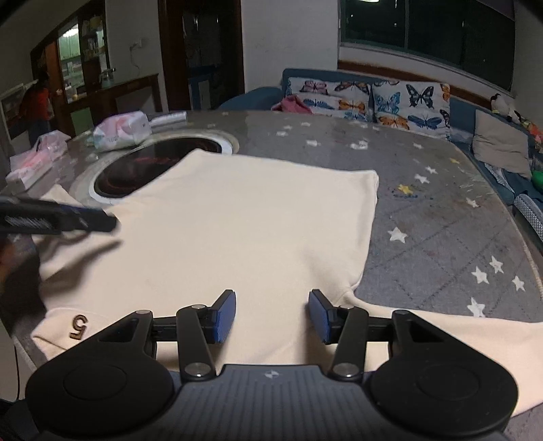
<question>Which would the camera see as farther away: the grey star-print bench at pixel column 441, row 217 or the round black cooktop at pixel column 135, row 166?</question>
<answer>The round black cooktop is further.</answer>
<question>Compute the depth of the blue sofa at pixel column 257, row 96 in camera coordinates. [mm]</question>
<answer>Around 1387 mm.</answer>
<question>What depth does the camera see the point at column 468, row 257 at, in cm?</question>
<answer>20.0 cm or so.</answer>
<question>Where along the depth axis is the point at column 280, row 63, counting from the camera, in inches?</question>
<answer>67.0 in or so.</answer>
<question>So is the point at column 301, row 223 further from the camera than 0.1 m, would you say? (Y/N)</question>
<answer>Y</answer>
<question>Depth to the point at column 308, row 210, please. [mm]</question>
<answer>It's roughly 249 mm from the lens.</answer>
